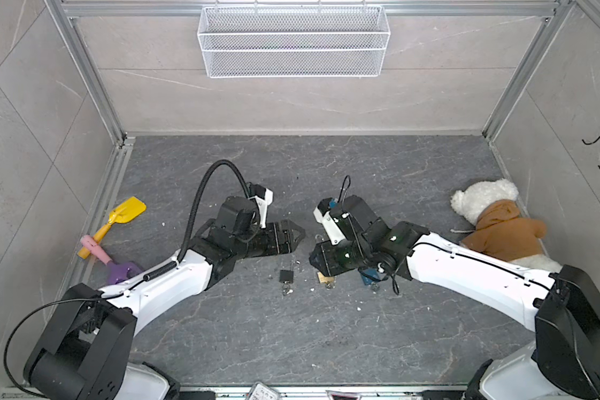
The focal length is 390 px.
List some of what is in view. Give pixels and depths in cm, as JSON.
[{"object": "white wire mesh basket", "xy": [231, 47], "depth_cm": 95.6}, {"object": "yellow toy shovel", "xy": [133, 206], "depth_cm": 105.6}]
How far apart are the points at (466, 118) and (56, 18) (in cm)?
118.2
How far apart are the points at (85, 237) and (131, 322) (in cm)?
60.5
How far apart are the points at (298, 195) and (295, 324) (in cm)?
35.2
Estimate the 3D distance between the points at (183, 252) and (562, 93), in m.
0.982
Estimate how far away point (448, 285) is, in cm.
55.7
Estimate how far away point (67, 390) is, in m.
0.424
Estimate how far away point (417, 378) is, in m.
0.791
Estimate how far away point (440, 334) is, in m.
0.849
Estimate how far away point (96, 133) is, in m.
1.164
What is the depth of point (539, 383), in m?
0.527
